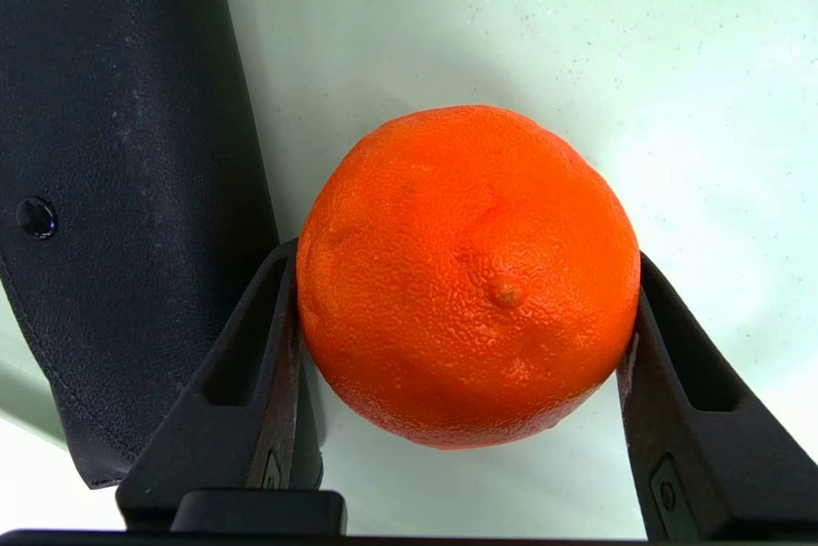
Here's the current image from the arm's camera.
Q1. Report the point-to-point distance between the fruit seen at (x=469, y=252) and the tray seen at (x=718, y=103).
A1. It's about 4.3 inches.

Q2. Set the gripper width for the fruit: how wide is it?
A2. 2.5 inches, roughly.

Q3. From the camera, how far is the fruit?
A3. Its depth is about 3.2 inches.

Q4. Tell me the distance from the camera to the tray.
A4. It's about 5.5 inches away.

